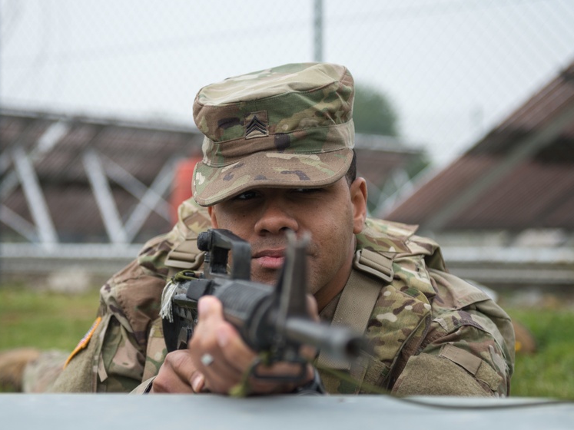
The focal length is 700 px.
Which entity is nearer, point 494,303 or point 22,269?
point 494,303

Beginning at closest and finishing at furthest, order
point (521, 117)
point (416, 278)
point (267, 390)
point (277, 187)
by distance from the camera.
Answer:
point (267, 390) < point (277, 187) < point (416, 278) < point (521, 117)

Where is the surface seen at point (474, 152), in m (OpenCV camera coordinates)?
(1.74, -0.58, 6.49)

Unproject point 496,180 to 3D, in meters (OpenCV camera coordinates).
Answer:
(2.12, -0.35, 7.08)

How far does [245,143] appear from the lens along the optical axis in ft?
6.27

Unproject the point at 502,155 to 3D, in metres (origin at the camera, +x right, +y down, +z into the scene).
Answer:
(2.06, -0.57, 6.70)

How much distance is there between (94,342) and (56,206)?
29.2 ft

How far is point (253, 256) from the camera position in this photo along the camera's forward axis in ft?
5.91

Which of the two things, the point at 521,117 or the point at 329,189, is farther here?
the point at 521,117

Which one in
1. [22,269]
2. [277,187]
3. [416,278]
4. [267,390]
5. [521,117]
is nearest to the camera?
[267,390]

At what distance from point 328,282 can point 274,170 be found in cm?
40

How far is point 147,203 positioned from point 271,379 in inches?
373

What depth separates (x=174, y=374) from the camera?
1602mm

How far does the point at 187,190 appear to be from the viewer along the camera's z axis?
5.63m

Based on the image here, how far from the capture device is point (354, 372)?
1.96 m

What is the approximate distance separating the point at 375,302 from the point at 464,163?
4.76 metres

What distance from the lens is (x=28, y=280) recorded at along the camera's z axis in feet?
27.5

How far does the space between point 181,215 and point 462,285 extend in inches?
41.1

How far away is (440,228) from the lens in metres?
7.52

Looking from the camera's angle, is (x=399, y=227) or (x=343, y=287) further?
(x=399, y=227)

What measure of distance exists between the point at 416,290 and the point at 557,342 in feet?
7.54

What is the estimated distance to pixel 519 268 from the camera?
241 inches

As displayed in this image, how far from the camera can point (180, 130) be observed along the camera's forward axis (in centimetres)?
979
